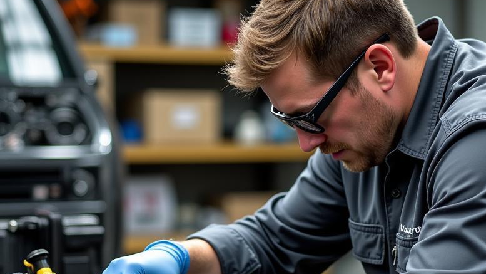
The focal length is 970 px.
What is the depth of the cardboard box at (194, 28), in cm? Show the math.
Endpoints: (167, 27), (221, 27)
Actual span: about 27.3 cm
Apparent span = 221 - 167 = 54 px
Distance = focal length * actual span / apparent span = 970 * 27.3 / 54 = 490.4 cm
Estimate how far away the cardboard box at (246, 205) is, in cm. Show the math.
Endpoints: (222, 211), (270, 192)
Actual span: about 26.2 cm
Apparent span = sqrt((270 - 222)^2 + (211 - 192)^2) = 52 px
Distance = focal length * actual span / apparent span = 970 * 26.2 / 52 = 488.7 cm
